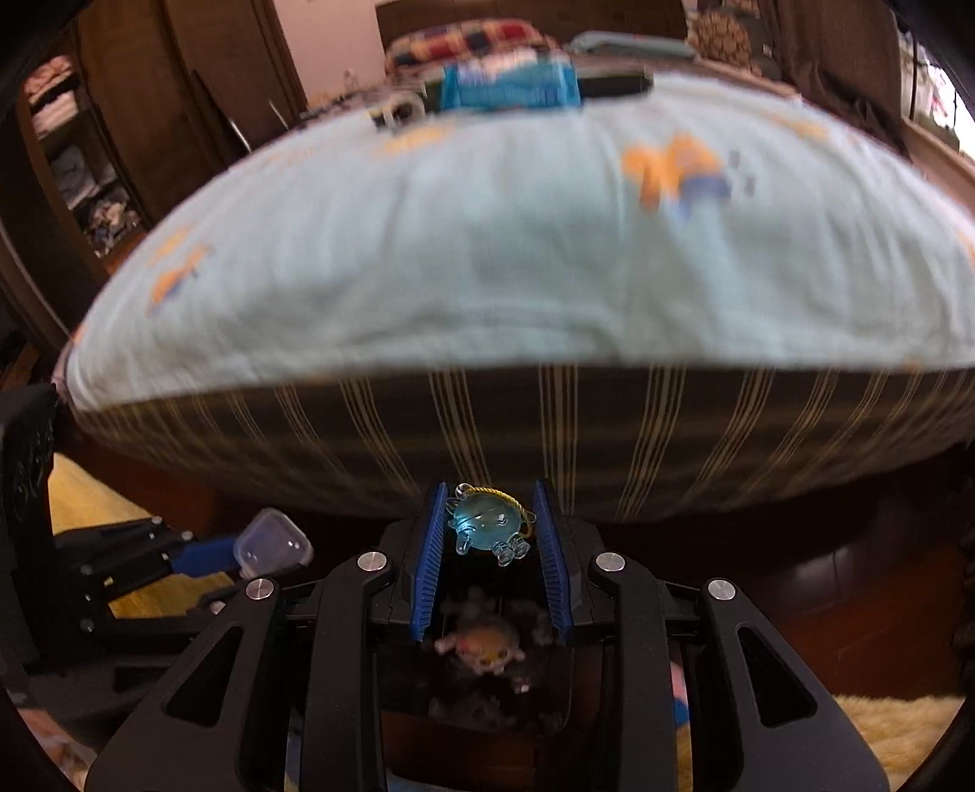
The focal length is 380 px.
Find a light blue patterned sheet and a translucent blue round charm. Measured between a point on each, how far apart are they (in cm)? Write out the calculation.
Light blue patterned sheet: at (695, 221), depth ≈ 10.3 cm
Translucent blue round charm: at (485, 521), depth ≈ 11.7 cm
Offset in the image plane ≈ 12.3 cm
Depth offset = 11.7 − 10.3 = 1.4 cm
Straight-line distance = √(offset in the image plane² + depth offset²) = √(12.3² + 1.4²) = 12.4 cm
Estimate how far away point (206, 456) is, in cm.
20.3
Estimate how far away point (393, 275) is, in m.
0.127
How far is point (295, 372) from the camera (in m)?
0.141
